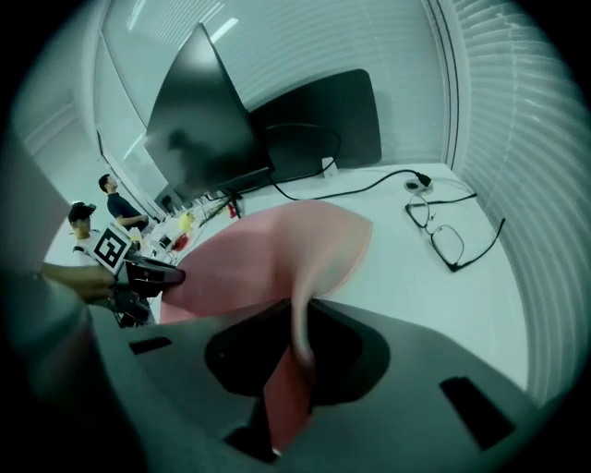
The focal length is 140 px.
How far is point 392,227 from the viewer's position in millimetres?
212

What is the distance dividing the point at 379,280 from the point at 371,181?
242 millimetres

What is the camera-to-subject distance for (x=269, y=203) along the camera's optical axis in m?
0.453

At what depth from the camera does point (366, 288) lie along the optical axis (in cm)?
17.7

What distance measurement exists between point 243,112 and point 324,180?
0.898ft

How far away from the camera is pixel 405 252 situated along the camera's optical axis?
178 mm

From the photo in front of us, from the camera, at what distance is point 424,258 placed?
0.522 ft

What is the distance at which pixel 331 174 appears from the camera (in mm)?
401

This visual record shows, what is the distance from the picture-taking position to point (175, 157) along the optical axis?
0.344 meters

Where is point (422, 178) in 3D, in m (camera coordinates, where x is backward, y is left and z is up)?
(-0.228, -0.267, 0.119)

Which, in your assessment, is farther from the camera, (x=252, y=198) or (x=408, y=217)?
(x=252, y=198)

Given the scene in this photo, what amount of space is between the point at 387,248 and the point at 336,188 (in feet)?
0.682

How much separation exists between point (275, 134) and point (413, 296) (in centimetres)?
47.2

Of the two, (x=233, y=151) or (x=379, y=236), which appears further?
(x=233, y=151)

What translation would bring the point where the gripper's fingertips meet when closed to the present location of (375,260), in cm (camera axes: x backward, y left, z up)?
(-8.9, -12.6, 1.3)

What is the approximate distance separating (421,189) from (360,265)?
213 millimetres

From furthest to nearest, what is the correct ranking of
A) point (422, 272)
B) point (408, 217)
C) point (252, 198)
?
point (252, 198) > point (408, 217) > point (422, 272)

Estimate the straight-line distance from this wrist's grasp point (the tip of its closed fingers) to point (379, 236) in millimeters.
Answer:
186

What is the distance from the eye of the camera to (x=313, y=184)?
16.11 inches

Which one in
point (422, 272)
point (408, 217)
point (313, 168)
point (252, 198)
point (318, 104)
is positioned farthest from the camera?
point (252, 198)

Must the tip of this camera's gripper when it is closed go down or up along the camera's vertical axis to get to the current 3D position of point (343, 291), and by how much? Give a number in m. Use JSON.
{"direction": "down", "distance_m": 0.030}

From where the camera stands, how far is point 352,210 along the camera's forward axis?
10.96 inches

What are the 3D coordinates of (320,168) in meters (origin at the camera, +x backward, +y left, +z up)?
(-0.409, -0.072, 0.205)

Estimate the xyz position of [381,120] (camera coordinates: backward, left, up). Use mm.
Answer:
(-274, -222, 300)

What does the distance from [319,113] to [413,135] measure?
0.878 ft

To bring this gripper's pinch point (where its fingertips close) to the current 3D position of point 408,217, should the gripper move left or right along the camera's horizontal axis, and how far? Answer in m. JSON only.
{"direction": "right", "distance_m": 0.203}

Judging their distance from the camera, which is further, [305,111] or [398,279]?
[305,111]
